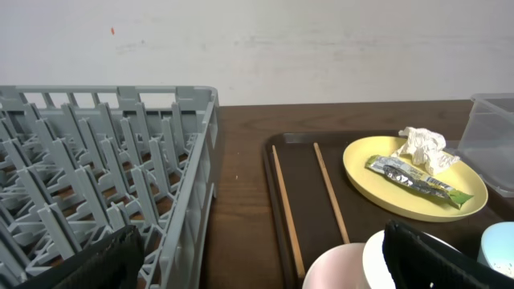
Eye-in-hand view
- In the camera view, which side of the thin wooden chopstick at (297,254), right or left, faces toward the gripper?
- left
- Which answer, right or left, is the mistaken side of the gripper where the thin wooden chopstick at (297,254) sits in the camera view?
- left
